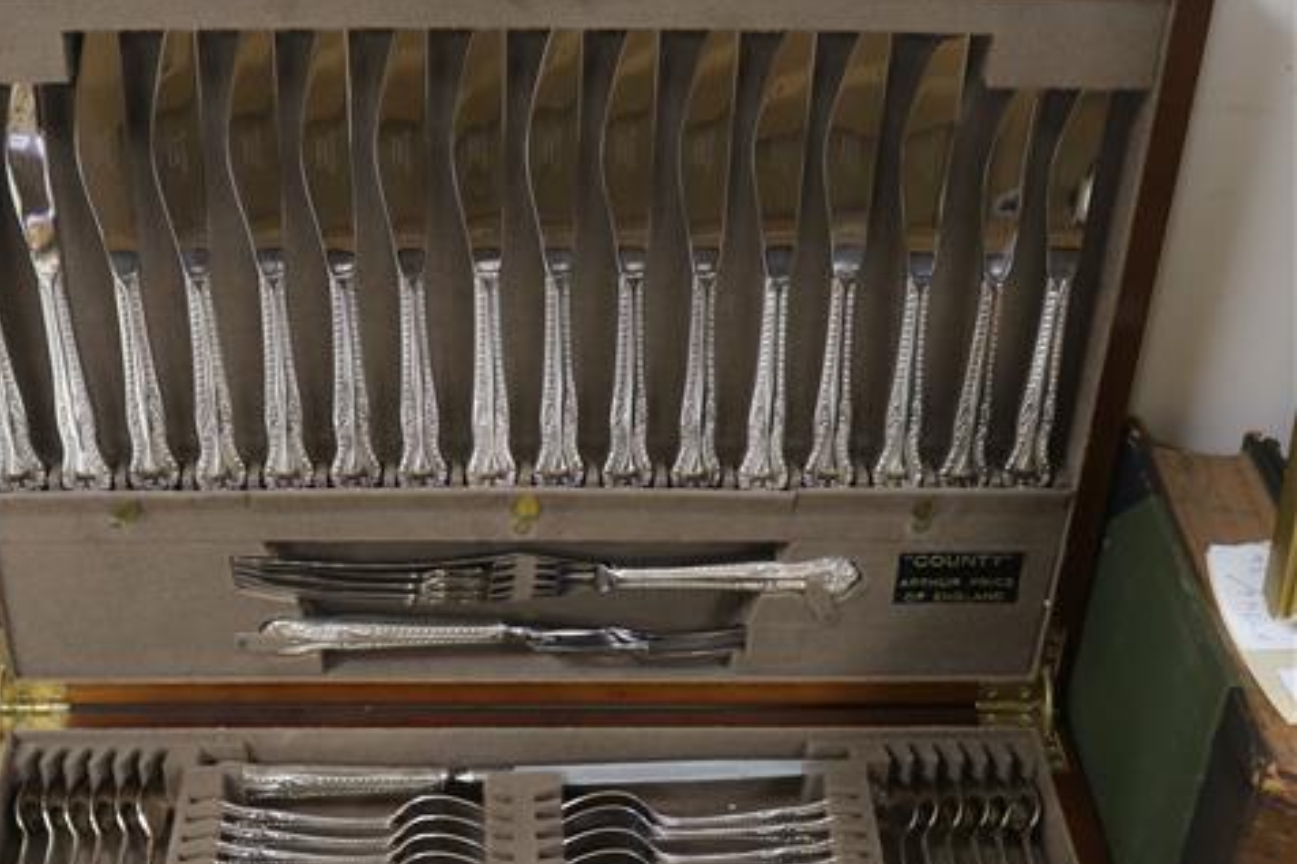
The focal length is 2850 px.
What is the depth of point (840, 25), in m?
1.338
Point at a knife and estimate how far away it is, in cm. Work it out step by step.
Location: (118, 249)
Edges: (91, 36), (156, 489)
Size in the image = √((156 − 91)² + (489 − 36)²) = 458 px
Real size ≈ 22.2 cm
Depth = focal length × real size ÷ size in the image = 2850 × 22.2 ÷ 458 = 138.1 cm
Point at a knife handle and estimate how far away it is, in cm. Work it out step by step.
Location: (279, 382)
Edges: (268, 252), (287, 489)
Size in the image = √((287 − 268)² + (489 − 252)²) = 238 px
Real size ≈ 12.1 cm
Depth = focal length × real size ÷ size in the image = 2850 × 12.1 ÷ 238 = 144.9 cm
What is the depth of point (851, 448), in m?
1.490
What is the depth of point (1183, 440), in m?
1.526
